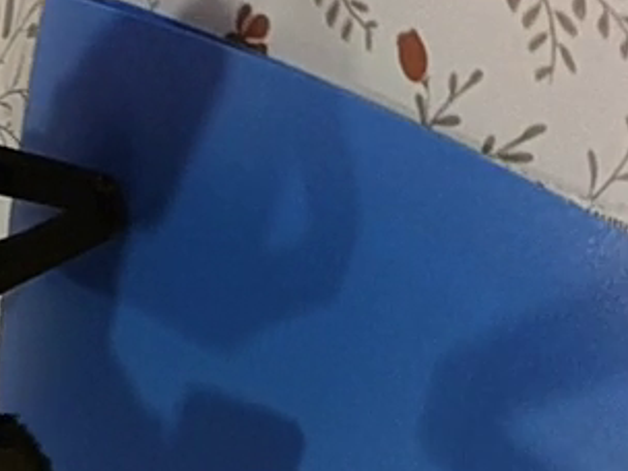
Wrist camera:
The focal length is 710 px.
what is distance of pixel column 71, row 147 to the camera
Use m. Somewhere near 0.189 m.
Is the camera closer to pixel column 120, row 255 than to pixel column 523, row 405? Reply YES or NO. NO
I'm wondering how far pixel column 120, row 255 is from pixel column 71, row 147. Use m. Somewhere around 0.037 m.
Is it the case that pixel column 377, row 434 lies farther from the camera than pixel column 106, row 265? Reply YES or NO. NO
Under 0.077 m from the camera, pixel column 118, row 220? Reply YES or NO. NO
